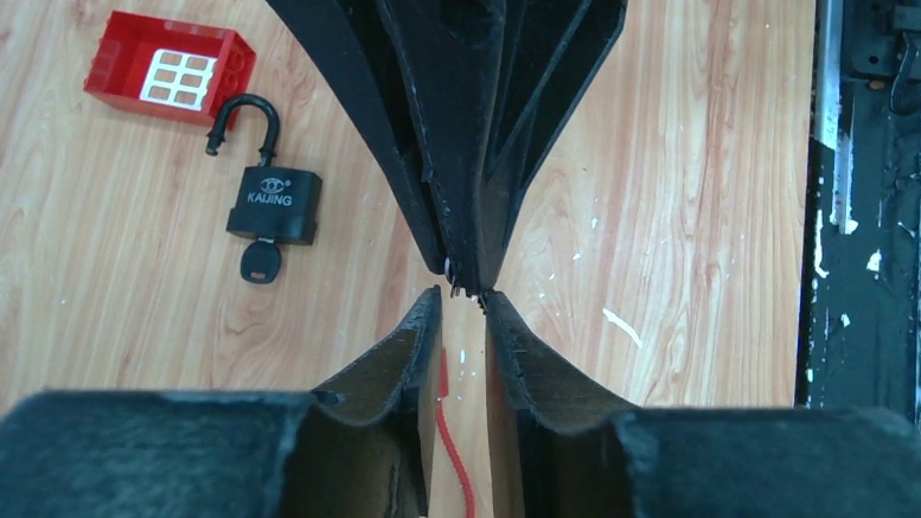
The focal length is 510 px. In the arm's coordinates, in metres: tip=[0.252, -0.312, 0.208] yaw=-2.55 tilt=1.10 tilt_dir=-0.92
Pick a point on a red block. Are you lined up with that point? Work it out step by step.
Red block: pixel (172, 65)
Spot straight below the gripper: (498, 326)
Gap right in the picture ≈ -0.247 m
Gap up in the picture ≈ 0.194 m
Picture right, in the arm's axes = (cos(yaw), sin(yaw)) = (cos(-2.55), sin(-2.55)) = (-0.830, -0.558)
Picture up, in the arm's axes = (-sin(yaw), cos(yaw)) = (0.558, -0.830)
Move = gap right · picture right + gap up · picture up = -0.247 · (-0.830, -0.558) + 0.194 · (0.558, -0.830) = (0.313, -0.023) m
Target = tip + move = (0.252, -0.312) + (0.313, -0.023) = (0.565, -0.335) m
Length of the move = √(0.313² + (-0.023)²) = 0.314 m
Lined up (within 0.02 m)? 0.314 ≥ 0.02, so no
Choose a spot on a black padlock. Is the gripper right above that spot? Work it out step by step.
Black padlock: pixel (273, 213)
Spot straight below the gripper: (498, 326)
Gap right in the picture ≈ -0.146 m
Gap up in the picture ≈ 0.070 m
Picture right, in the arm's axes = (cos(yaw), sin(yaw)) = (cos(-2.55), sin(-2.55)) = (-0.830, -0.558)
Picture up, in the arm's axes = (-sin(yaw), cos(yaw)) = (0.558, -0.830)
Move = gap right · picture right + gap up · picture up = -0.146 · (-0.830, -0.558) + 0.070 · (0.558, -0.830) = (0.160, 0.023) m
Target = tip + move = (0.252, -0.312) + (0.160, 0.023) = (0.412, -0.289) m
Length of the move = √(0.160² + 0.023²) = 0.162 m
Lined up (within 0.02 m)? 0.162 ≥ 0.02, so no
